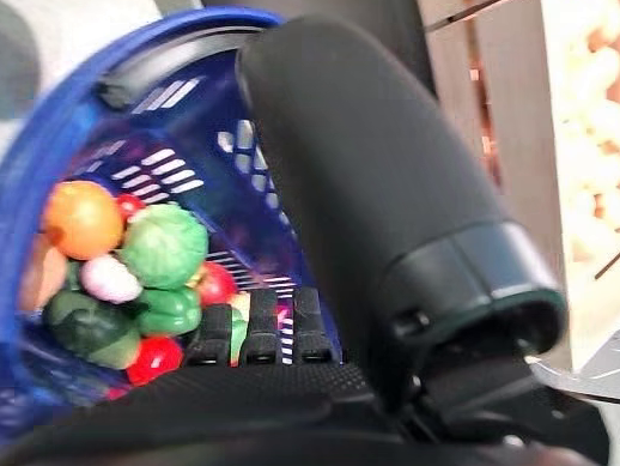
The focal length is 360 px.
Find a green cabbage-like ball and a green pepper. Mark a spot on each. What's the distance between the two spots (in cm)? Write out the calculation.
Green cabbage-like ball: pixel (164, 248), depth ≈ 40.0 cm
Green pepper: pixel (90, 326), depth ≈ 39.1 cm
Difference across the image ≈ 11.4 cm
Depth difference = 40.0 − 39.1 = 0.9 cm
Straight-line distance = √(difference across the image² + depth difference²) = √(11.4² + 0.9²) = 11.4 cm
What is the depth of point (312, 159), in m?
0.068
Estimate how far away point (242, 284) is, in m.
0.555
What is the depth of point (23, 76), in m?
0.414
